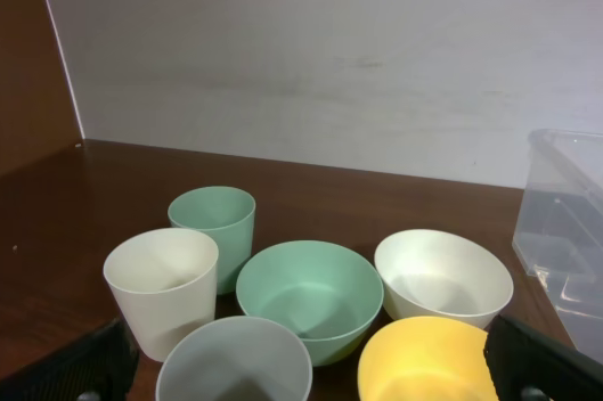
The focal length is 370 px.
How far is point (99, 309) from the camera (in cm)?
33.4
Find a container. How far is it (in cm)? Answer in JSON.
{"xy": [236, 368], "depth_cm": 22.8}
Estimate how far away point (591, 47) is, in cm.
48.9
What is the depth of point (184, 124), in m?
0.660
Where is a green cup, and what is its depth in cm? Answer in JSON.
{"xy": [213, 210], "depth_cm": 37.1}
